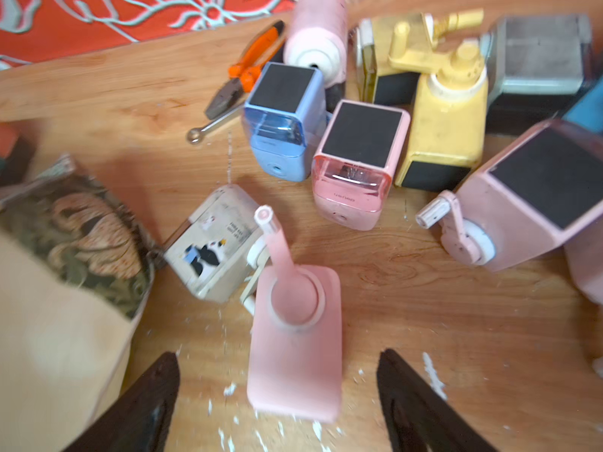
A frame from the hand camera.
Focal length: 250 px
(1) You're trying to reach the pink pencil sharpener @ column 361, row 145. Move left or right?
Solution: right
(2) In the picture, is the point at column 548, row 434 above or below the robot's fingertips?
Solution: below
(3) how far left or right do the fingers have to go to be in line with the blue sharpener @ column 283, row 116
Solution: 1 millimeter to the right
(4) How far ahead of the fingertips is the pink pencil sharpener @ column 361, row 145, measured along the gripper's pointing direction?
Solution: 115 millimeters
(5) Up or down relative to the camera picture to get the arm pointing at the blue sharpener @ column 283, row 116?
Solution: up
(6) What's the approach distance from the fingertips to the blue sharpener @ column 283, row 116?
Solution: 152 millimeters
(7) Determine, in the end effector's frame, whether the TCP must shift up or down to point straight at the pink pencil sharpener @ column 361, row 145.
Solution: up
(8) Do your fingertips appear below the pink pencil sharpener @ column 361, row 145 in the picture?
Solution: yes
